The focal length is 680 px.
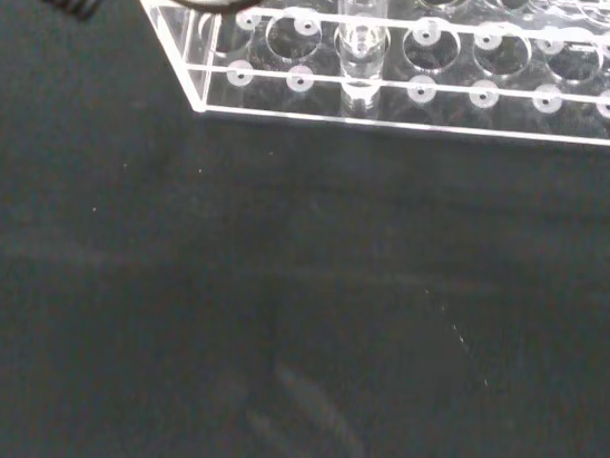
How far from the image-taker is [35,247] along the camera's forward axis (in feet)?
0.857

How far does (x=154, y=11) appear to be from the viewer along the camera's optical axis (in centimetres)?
21.2

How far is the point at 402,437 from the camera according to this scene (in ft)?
0.765

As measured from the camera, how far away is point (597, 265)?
248 mm

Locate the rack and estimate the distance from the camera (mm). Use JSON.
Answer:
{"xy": [429, 79], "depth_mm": 264}

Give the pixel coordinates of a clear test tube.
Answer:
(361,45)

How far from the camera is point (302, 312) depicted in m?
0.248

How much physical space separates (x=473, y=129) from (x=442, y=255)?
5.2cm

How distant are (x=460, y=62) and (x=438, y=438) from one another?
0.141 m

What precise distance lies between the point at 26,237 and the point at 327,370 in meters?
0.125

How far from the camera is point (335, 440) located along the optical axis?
234 mm

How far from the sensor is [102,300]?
254 millimetres

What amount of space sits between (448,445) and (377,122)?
0.405ft

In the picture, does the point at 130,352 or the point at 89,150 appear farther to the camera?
the point at 89,150

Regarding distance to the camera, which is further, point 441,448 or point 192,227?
point 192,227

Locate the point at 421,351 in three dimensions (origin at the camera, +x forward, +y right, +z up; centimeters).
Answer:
(24.2, 4.2, -4.4)

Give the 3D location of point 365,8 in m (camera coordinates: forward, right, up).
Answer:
(0.210, 0.019, 0.068)

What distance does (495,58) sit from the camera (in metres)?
0.264
